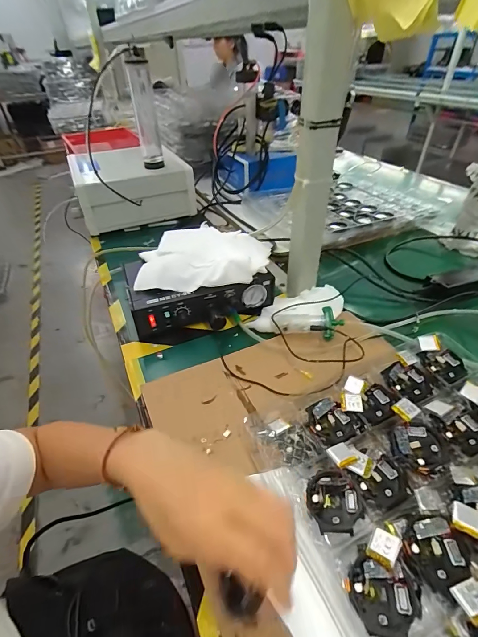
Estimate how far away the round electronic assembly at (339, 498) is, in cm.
30.0
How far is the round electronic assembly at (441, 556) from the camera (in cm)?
27.1
